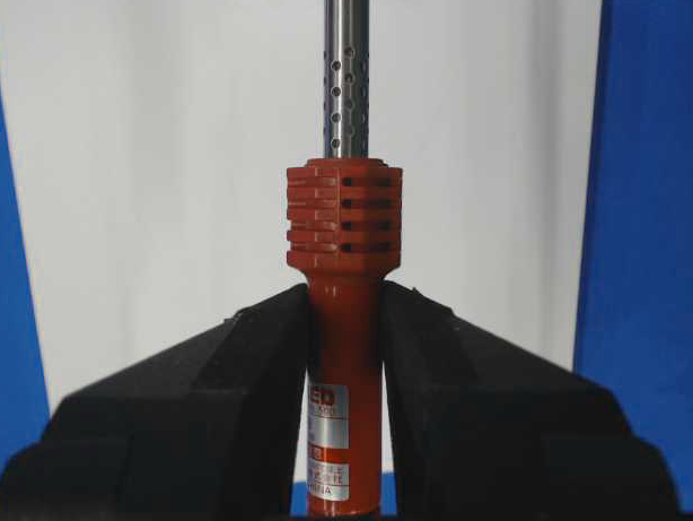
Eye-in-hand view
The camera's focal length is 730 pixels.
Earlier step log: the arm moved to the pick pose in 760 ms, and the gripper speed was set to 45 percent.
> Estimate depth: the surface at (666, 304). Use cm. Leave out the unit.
32.7
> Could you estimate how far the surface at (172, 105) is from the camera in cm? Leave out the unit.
28.4
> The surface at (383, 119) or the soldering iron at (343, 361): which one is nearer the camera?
soldering iron at (343, 361)
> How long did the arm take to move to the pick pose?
The arm took 760 ms to move to the pick pose.
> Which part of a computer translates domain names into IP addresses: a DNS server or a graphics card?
A DNS server
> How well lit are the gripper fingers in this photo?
Poorly; they look very dark
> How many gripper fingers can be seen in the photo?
Two gripper fingers can be seen.
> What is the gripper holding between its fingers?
A red-handled tool with a metal shaft
